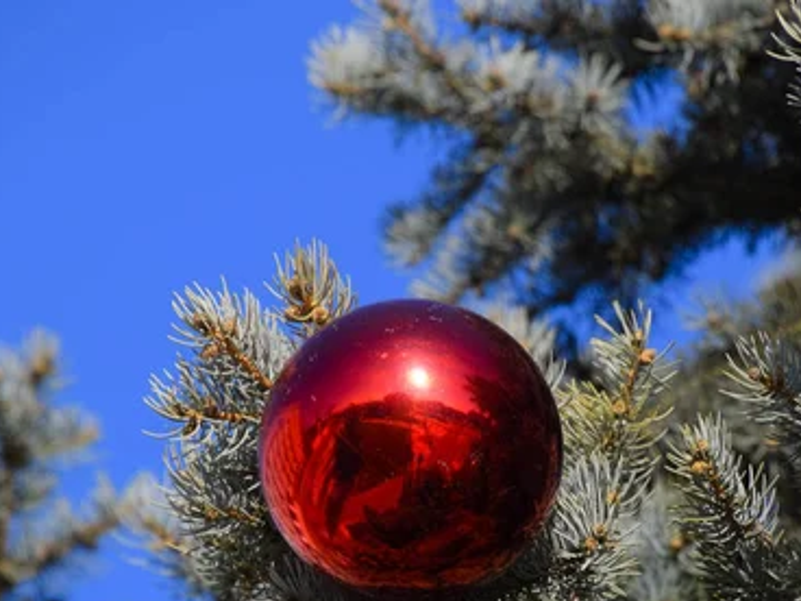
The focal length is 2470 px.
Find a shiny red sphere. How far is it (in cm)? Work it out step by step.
Location: (410, 447)
Endpoints: (262, 467), (560, 427)
Apparent size = √((560 - 262)² + (467 - 427)²) = 301 px
True size ≈ 14.0 cm
Depth = focal length × true size / apparent size = 2470 × 14.0 / 301 = 114.9 cm
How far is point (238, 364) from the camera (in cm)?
124.0
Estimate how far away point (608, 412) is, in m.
1.27
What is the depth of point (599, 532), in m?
1.22
